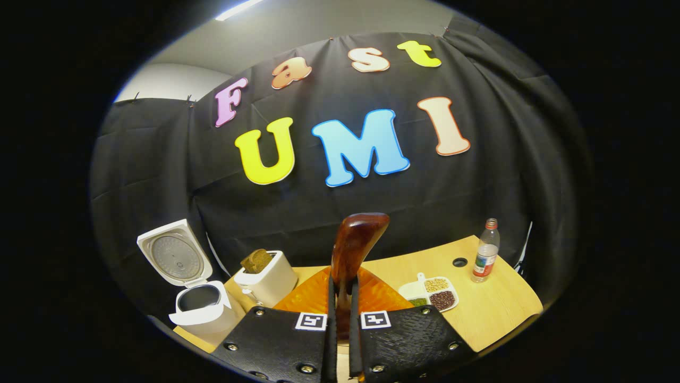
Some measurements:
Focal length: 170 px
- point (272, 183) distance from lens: 29.0 inches
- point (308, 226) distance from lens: 29.2 inches
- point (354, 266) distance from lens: 3.8 inches
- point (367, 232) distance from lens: 3.3 inches
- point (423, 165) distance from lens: 24.1 inches
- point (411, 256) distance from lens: 22.0 inches
